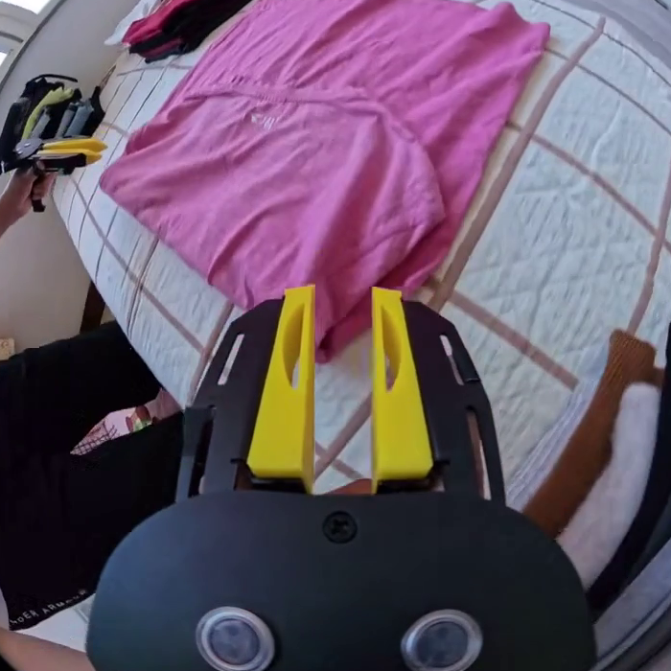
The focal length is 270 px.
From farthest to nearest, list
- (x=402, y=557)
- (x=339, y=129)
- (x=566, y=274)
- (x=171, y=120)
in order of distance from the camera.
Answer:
1. (x=171, y=120)
2. (x=339, y=129)
3. (x=566, y=274)
4. (x=402, y=557)

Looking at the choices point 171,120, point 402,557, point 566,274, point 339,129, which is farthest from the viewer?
point 171,120

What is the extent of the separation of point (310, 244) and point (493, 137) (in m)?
0.199

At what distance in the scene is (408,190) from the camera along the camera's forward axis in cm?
19.5

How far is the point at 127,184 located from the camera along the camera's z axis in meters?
0.291

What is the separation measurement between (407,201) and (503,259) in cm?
9.3

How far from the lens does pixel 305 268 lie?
22.3 centimetres

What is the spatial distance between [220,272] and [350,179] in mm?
155

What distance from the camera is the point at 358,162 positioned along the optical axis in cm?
20.4

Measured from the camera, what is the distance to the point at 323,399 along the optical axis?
0.244 m

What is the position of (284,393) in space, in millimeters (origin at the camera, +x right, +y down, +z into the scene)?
(-15, 17, 77)

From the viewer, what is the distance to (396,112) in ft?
0.681

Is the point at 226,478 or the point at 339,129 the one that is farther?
the point at 339,129

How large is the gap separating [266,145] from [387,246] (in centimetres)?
18.4

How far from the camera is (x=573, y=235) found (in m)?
0.166

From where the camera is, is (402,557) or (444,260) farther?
(444,260)

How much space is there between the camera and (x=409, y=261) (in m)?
0.212

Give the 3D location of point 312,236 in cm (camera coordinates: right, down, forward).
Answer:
(-2.0, -8.6, 22.3)

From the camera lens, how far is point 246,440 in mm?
67

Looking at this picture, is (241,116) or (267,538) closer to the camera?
(267,538)

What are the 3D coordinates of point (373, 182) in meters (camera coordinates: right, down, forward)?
(0.031, -0.129, 0.204)

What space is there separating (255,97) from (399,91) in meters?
0.184
